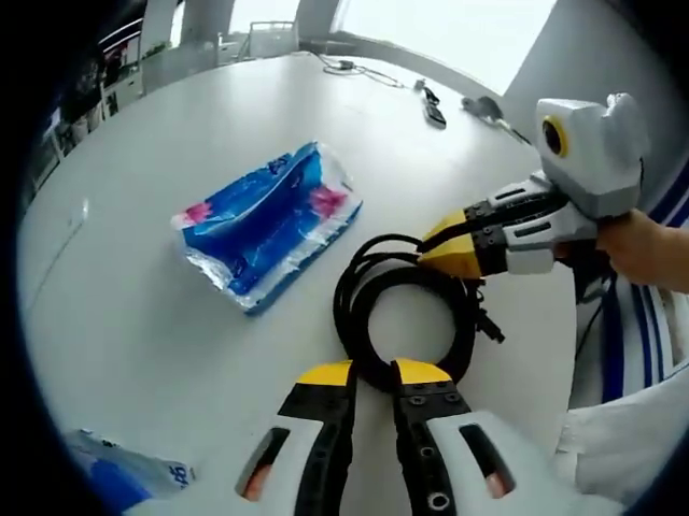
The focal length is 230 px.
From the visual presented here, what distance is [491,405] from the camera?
134 millimetres

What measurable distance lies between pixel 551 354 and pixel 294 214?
0.294m

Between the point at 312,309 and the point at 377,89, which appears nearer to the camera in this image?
the point at 312,309

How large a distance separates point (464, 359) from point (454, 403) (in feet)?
0.282

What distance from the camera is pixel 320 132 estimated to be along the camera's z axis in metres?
0.263

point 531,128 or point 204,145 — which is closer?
point 204,145

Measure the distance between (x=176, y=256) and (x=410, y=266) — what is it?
0.614 ft

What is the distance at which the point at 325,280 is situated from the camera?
0.156 meters

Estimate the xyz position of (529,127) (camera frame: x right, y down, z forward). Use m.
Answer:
(1.204, -1.029, 1.145)

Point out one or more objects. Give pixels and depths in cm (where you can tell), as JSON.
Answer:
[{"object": "coiled black cable", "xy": [404, 312]}, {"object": "blue tissue pack", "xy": [267, 224], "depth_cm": 15.1}, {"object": "large white table", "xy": [162, 140]}]

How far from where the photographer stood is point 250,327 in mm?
124

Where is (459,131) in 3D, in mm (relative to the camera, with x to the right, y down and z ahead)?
(217, -316, 441)

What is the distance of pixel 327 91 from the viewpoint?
37.5 cm

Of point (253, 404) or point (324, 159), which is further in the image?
point (324, 159)

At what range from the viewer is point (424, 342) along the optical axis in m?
0.150

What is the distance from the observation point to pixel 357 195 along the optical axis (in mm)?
211

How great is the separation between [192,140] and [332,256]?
264 mm

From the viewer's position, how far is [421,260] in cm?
16.7
